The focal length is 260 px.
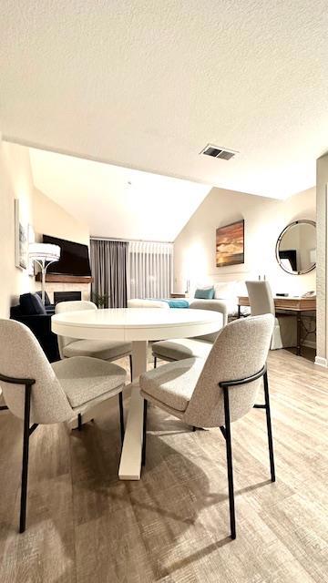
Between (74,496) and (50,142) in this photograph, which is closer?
(74,496)

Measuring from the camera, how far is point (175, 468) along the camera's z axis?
1.29m

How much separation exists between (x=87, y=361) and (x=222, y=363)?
2.77 feet

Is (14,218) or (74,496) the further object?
(14,218)

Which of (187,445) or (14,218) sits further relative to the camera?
(14,218)

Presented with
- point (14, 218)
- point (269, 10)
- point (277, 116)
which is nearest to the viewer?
point (269, 10)

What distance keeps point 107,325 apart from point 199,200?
5866 millimetres

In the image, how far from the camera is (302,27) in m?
1.38

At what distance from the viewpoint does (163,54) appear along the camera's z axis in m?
1.53

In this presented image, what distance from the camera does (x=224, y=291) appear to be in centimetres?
516

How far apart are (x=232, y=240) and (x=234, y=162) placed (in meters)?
2.58

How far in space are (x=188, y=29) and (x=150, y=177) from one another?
398 centimetres

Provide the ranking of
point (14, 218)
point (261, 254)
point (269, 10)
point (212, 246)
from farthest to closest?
point (212, 246) > point (261, 254) > point (14, 218) > point (269, 10)

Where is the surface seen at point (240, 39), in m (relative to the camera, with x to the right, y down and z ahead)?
(0.42, -1.41, 1.45)

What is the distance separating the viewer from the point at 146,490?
3.76ft

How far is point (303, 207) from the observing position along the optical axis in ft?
12.7

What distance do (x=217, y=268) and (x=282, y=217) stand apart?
1943 millimetres

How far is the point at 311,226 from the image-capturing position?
3721mm

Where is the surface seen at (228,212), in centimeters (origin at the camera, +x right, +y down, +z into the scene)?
(136, -167, 551)

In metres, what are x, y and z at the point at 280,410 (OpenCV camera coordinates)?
(0.85, 0.87, 1.89)

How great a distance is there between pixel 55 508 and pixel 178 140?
9.09 ft

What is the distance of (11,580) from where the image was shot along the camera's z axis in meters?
0.80

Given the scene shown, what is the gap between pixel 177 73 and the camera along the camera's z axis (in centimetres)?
167
